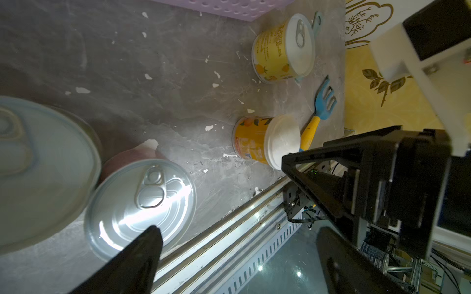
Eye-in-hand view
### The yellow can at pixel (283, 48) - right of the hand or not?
Yes

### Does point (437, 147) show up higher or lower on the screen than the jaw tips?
Higher

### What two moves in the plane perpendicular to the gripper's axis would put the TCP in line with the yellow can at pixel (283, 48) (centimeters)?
6.1 centimeters right, then 9.4 centimeters up

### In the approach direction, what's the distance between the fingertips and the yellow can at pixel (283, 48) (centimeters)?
~18.0 centimeters

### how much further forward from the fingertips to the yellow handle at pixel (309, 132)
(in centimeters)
~26.5 centimeters

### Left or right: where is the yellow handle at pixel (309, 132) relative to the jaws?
Right

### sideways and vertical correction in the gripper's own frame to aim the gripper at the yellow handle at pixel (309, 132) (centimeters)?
15.9 centimeters right, then 5.3 centimeters down

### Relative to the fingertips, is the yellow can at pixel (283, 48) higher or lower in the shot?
Higher

